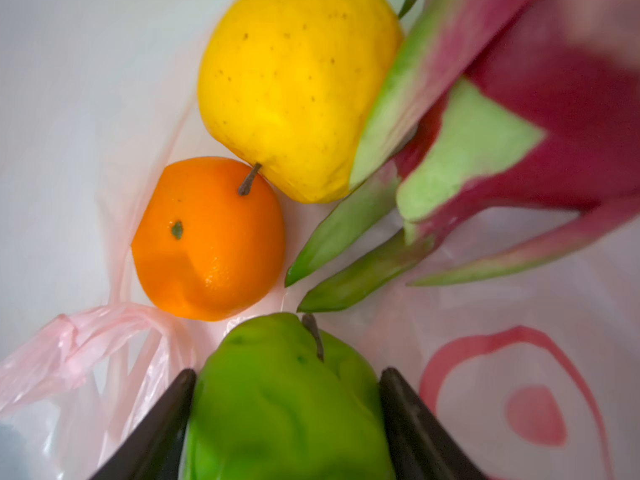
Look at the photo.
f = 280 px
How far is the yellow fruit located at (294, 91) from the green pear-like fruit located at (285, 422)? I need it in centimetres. 8.0 centimetres
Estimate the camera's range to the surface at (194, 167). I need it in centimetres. 11.6 centimetres
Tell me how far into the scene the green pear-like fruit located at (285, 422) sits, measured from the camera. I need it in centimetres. 6.6 centimetres
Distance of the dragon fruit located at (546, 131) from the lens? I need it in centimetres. 6.8 centimetres
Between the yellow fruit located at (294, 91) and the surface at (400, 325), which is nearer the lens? the yellow fruit located at (294, 91)
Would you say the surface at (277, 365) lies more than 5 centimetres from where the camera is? yes
